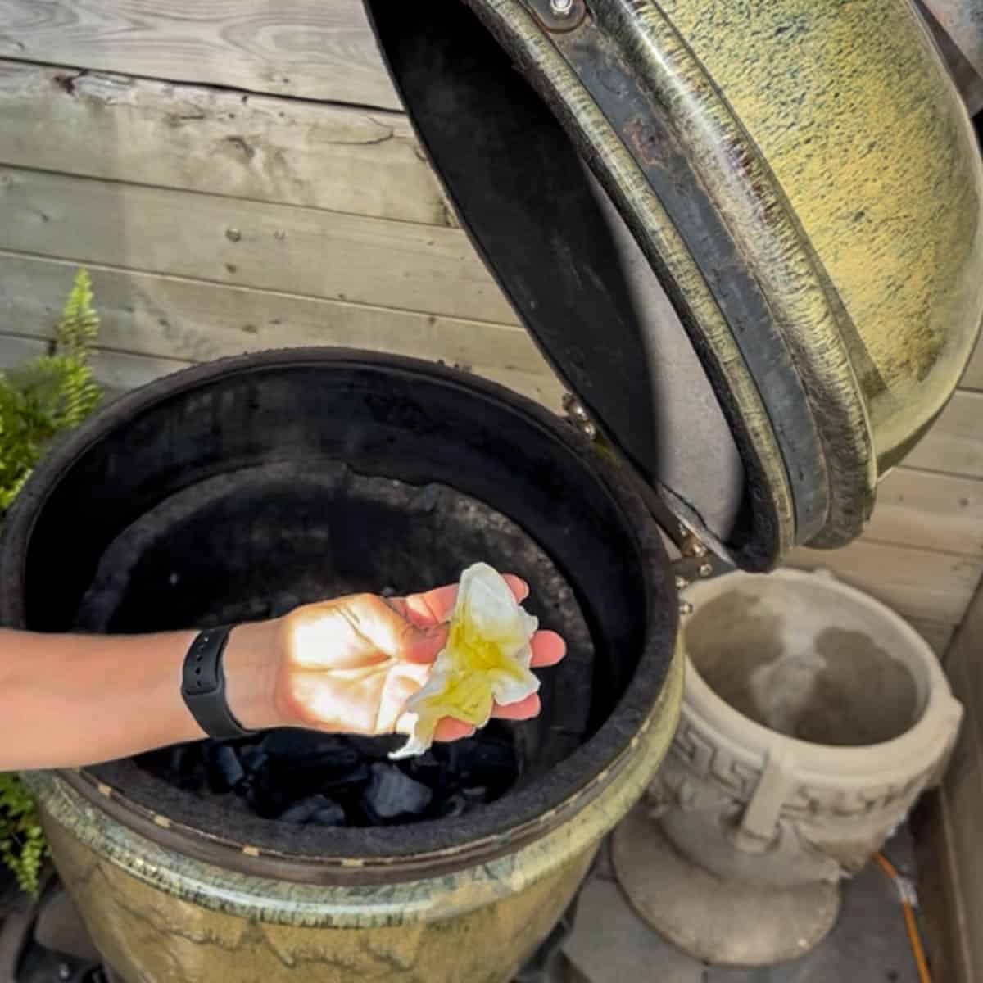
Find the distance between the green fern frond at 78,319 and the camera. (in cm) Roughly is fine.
145 cm

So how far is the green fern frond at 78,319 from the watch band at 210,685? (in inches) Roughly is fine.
21 in

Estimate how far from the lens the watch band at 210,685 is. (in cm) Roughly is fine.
101 cm

